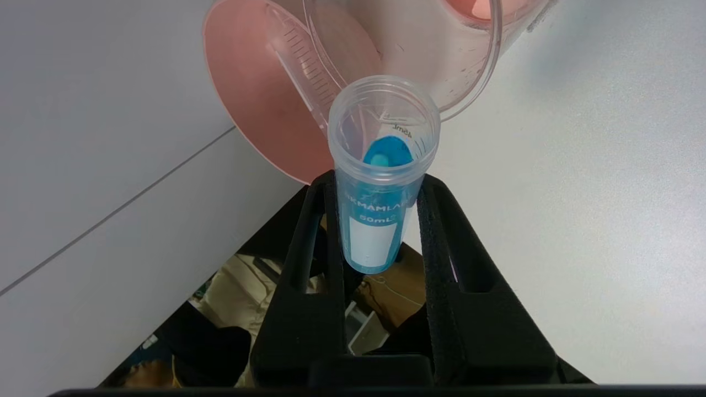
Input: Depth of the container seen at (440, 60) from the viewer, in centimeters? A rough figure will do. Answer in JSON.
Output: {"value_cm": 24}
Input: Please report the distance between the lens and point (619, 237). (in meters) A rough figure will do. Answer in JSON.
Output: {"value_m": 0.25}
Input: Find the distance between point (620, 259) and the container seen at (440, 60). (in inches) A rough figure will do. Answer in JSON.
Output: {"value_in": 8}
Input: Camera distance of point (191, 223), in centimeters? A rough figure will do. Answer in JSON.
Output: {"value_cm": 51}
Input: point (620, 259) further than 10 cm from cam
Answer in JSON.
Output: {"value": true}
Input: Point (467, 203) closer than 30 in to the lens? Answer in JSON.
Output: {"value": true}
